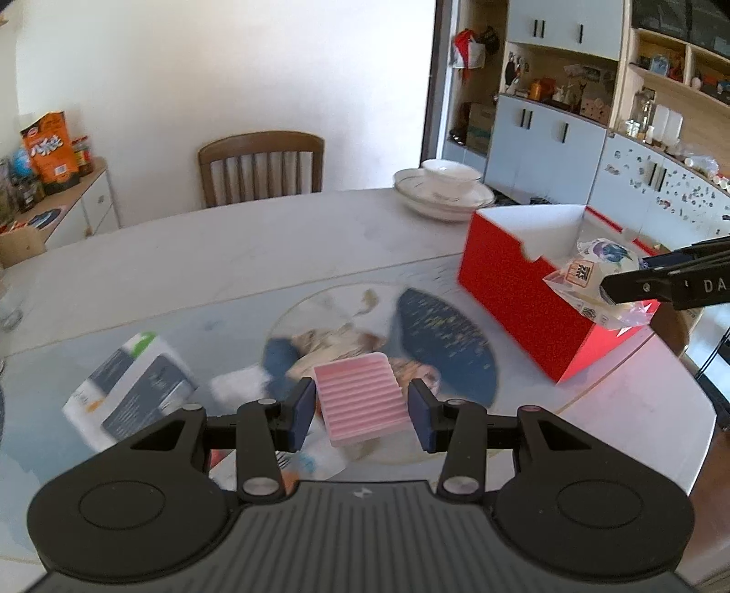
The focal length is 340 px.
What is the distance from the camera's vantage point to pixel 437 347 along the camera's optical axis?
36.2cm

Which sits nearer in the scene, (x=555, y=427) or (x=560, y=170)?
(x=555, y=427)

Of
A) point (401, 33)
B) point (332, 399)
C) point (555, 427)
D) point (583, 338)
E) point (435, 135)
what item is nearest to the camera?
point (555, 427)

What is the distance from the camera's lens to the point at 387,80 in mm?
1143

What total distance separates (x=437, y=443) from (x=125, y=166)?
1.329 m

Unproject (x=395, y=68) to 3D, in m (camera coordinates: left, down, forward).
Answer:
(-0.131, -0.936, 1.119)

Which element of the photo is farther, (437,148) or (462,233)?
(437,148)

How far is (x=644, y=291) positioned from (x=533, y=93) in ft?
8.830

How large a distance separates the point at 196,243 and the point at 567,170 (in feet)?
7.343

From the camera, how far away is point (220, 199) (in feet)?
3.791

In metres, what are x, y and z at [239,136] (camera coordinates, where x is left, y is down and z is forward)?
(0.422, -0.580, 1.023)

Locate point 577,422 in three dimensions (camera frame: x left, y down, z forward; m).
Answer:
(-0.220, 0.121, 0.284)

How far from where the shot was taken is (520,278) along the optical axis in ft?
1.148

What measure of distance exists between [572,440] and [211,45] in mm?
1301

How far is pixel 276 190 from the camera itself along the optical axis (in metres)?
1.211

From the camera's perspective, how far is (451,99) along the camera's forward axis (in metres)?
2.685

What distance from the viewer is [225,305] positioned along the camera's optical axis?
0.394 metres

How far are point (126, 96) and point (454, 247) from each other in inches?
45.68

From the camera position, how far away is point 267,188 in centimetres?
119.7

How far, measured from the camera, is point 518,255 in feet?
1.134

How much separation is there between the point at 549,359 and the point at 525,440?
300mm

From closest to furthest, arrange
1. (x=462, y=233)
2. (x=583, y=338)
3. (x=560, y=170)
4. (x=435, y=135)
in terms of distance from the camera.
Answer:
(x=583, y=338)
(x=462, y=233)
(x=560, y=170)
(x=435, y=135)

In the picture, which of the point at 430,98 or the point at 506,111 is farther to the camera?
the point at 430,98
